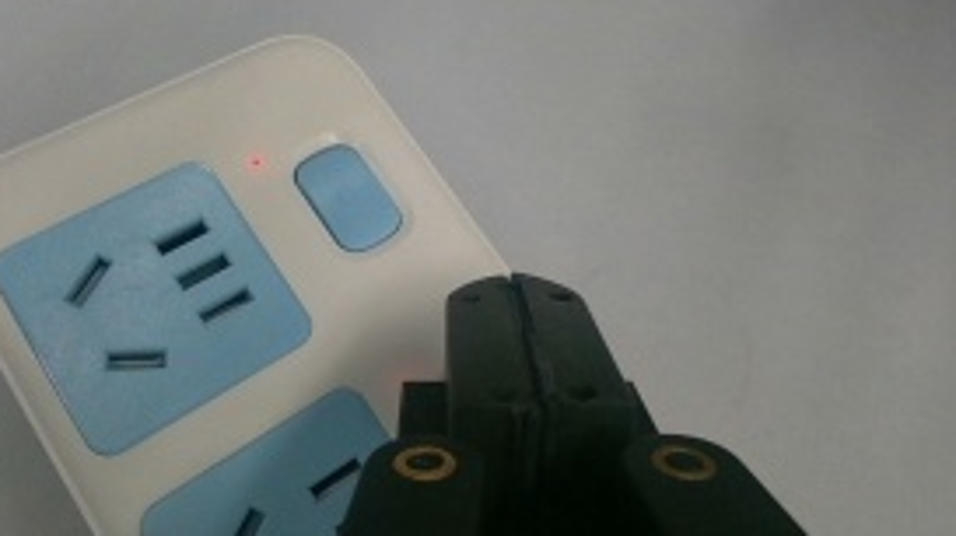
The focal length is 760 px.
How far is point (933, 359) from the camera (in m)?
0.165
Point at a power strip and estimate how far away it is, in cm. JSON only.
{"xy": [211, 250], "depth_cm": 11.3}
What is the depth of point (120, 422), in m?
0.102
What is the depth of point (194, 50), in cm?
15.8
